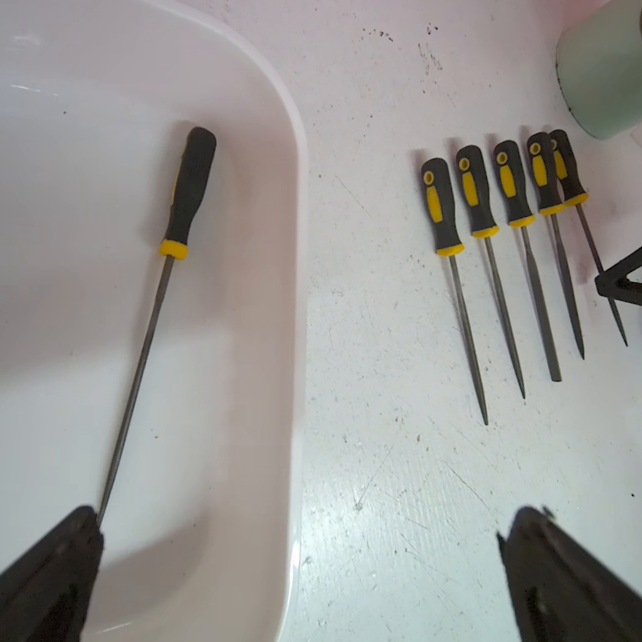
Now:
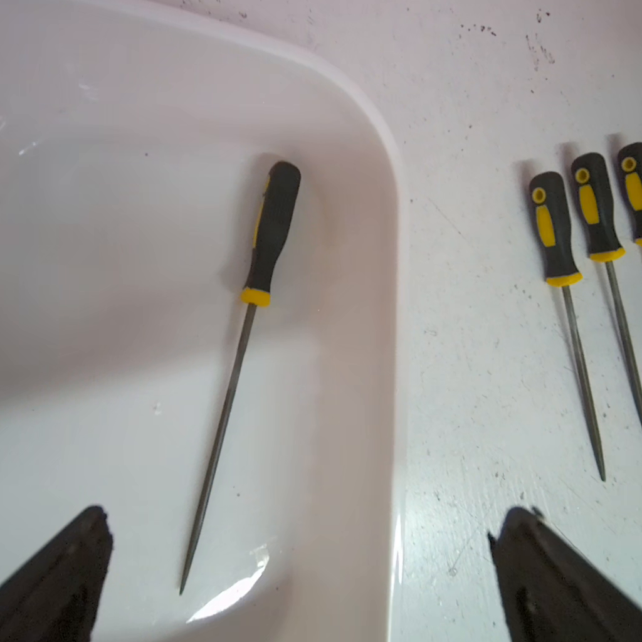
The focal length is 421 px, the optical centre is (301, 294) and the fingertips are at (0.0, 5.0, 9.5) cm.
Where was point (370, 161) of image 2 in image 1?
[277, 132]
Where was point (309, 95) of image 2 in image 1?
[227, 68]
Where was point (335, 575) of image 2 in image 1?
[252, 511]
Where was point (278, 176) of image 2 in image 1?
[195, 140]
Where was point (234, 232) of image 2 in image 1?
[153, 191]
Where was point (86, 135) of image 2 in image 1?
[5, 89]
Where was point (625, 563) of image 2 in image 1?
[506, 496]
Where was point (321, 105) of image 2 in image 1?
[237, 78]
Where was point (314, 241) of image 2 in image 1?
[228, 201]
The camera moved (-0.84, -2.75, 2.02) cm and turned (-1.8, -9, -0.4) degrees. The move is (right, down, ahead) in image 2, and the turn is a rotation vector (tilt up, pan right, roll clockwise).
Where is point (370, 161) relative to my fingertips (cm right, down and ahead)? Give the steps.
In image 1: (277, 132)
Lens distortion: small, but non-square pixels can throw off triangulation
Estimated depth ~ 16.1 cm
Right of the camera ~ 2.6 cm
Down from the camera ~ -4.8 cm
Offset = (right, down, depth) - fingertips = (2.6, -4.8, 16.1) - (0.0, 5.0, 9.5) = (2.6, -9.8, 6.6) cm
Between the fingers? no
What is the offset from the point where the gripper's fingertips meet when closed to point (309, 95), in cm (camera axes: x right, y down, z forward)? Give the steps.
In image 1: (227, 68)
Lens distortion: small, but non-square pixels can throw off triangulation
Estimated depth ~ 15.5 cm
Right of the camera ~ 0.3 cm
Down from the camera ~ -6.9 cm
Offset = (right, down, depth) - fingertips = (0.3, -6.9, 15.5) - (0.0, 5.0, 9.5) = (0.3, -11.9, 6.0) cm
Between the fingers? no
